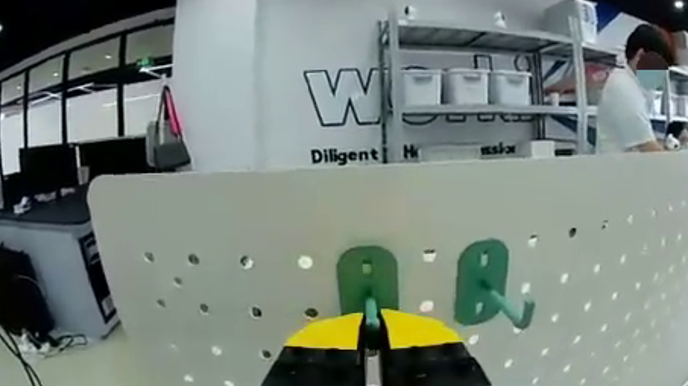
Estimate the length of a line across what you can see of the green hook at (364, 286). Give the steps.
Physical size ≈ 2.4 cm
Endpoints: (339, 288), (397, 284)
Apparent size = sqrt((397 - 339)^2 + (288 - 284)^2) = 58 px
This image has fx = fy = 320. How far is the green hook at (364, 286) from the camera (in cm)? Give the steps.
Depth = focal length * physical size / apparent size = 320 * 2.4 / 58 = 13.2 cm
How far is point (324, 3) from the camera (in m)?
2.436
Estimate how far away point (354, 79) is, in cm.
251.3
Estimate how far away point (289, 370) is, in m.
0.072
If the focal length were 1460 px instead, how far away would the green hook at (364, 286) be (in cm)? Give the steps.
Depth = focal length * physical size / apparent size = 1460 * 2.4 / 58 = 60.4 cm
